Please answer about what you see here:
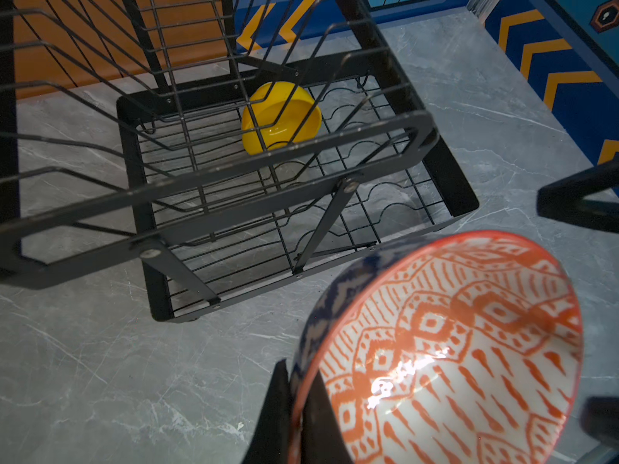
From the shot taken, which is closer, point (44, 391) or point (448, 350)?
point (448, 350)

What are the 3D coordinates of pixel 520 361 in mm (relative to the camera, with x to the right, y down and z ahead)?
(91, 52, 118)

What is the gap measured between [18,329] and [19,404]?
0.249ft

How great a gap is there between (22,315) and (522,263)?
468mm

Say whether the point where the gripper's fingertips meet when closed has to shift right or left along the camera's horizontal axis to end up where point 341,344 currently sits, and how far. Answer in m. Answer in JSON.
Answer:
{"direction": "right", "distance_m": 0.020}

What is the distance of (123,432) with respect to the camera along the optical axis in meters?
0.28

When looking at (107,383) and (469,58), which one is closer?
(107,383)

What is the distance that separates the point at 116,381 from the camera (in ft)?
0.95

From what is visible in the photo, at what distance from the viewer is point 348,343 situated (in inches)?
5.02

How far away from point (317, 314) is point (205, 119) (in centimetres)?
40.5

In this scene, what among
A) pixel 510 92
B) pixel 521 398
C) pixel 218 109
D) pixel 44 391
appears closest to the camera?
pixel 521 398

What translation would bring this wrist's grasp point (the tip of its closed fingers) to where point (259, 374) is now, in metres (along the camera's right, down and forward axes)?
(-0.057, 0.111, 0.220)

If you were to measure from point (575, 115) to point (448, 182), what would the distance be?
0.42 metres

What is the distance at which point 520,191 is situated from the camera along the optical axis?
0.46m

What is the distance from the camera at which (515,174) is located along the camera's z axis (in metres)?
0.47

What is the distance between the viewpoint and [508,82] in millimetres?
541

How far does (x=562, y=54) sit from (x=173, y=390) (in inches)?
34.32

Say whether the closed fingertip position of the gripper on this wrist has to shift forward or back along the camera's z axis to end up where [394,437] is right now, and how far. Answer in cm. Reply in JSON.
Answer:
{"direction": "forward", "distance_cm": 3.3}

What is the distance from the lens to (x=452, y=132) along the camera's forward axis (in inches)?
18.85

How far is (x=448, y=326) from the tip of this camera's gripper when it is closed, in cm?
8.2

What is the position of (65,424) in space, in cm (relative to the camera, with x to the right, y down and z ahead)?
(-26.3, 19.5, 27.1)

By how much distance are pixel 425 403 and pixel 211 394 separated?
0.26 meters

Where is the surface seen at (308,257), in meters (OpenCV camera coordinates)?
(-0.002, 0.022, 0.248)

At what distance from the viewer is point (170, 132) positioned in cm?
38.8

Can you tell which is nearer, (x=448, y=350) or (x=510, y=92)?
(x=448, y=350)

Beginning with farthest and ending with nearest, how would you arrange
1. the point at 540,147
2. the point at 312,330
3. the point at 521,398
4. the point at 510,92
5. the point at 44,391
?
the point at 510,92 > the point at 540,147 > the point at 44,391 > the point at 521,398 > the point at 312,330

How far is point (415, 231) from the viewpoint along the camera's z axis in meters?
0.40
